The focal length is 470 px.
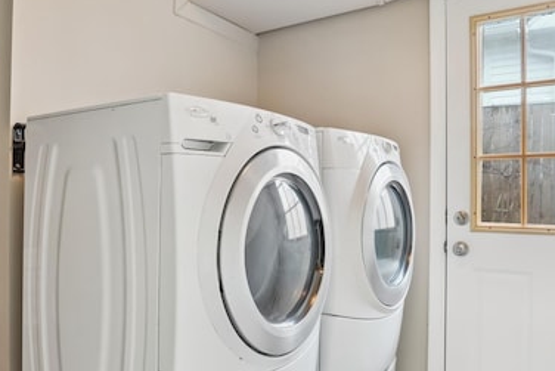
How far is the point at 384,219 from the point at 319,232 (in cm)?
49

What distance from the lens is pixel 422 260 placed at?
2.38 m

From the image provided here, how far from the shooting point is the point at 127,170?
1.22 metres

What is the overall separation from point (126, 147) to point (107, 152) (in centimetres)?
9

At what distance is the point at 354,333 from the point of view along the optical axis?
181 cm

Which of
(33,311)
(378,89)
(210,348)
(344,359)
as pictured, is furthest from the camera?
(378,89)

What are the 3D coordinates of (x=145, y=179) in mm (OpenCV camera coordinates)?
(-341, -15, 1182)

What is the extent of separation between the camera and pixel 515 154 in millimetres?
2216

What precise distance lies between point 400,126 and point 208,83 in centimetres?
103

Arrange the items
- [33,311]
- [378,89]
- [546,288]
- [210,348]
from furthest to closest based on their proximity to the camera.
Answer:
1. [378,89]
2. [546,288]
3. [33,311]
4. [210,348]

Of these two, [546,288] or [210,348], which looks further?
[546,288]

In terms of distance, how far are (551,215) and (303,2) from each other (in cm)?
151

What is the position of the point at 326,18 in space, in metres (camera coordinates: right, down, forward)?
(0.27, -0.93, 2.69)

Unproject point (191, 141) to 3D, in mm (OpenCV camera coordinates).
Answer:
(-218, -110, 1161)

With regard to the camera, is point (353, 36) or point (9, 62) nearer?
point (9, 62)

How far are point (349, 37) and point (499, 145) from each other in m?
0.95

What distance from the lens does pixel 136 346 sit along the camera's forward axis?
1.20 meters

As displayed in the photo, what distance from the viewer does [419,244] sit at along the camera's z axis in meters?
2.39

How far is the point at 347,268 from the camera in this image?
1785 mm

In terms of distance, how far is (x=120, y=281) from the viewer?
4.07ft

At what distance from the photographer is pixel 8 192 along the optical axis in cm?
159

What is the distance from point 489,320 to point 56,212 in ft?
6.31
